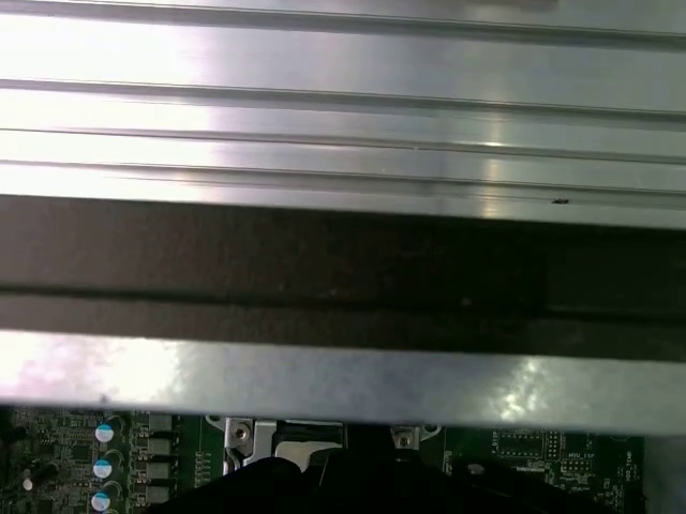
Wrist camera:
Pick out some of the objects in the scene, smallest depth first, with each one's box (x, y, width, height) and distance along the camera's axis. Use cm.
1. silver aluminum rail: [0, 331, 686, 104]; 3.7 cm
2. green circuit board: [0, 408, 643, 106]; 18.4 cm
3. silver aluminum rail: [0, 0, 686, 228]; 21.9 cm

